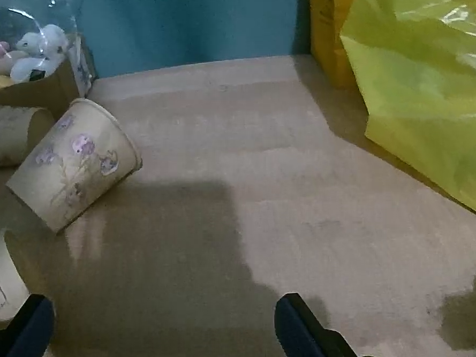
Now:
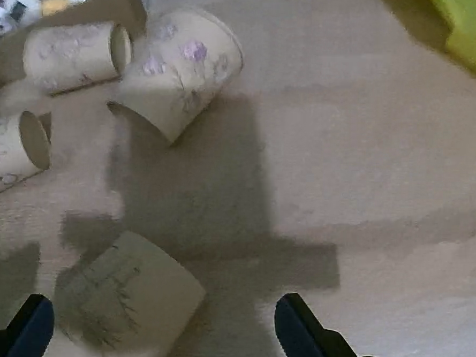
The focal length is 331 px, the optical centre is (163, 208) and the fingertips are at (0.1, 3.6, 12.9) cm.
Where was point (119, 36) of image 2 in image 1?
[40, 122]
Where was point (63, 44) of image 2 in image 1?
out of view
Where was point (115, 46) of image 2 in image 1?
[34, 131]
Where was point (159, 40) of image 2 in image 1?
[55, 131]
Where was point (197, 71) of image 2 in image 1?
[82, 165]
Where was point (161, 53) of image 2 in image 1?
[53, 144]
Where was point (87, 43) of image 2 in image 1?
[11, 125]
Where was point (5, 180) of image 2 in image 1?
out of view
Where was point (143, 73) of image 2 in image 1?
[34, 162]
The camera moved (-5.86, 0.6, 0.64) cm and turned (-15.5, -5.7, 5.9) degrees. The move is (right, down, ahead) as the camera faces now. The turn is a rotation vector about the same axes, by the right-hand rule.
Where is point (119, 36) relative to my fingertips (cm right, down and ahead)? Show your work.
Match in image 1: (40, 122)
Lens distortion: too large to triangulate
Depth ≈ 26.8 cm
Right of the camera ≈ -4.0 cm
Down from the camera ≈ -15.5 cm
From the fingertips = (right, down, depth) - fingertips = (-4.0, -15.5, 26.8) - (0.1, 3.6, 12.9) = (-4.1, -19.1, 13.9) cm
If I closed now, would that point be between the fingertips? no
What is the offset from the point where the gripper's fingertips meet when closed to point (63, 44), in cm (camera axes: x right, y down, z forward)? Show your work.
Match in image 1: out of view, so can't triangulate
Depth ≈ 25.3 cm
Right of the camera ≈ -8.7 cm
Down from the camera ≈ -14.2 cm
From the fingertips = (right, down, depth) - fingertips = (-8.7, -14.2, 25.3) - (0.1, 3.6, 12.9) = (-8.8, -17.8, 12.4) cm
If I closed now, would that point be between the fingertips? no
